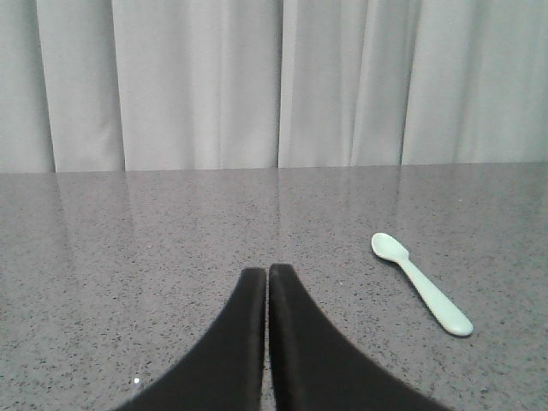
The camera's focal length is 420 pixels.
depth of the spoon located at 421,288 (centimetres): 35.5
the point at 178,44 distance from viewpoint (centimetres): 69.9
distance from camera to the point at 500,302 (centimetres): 34.9
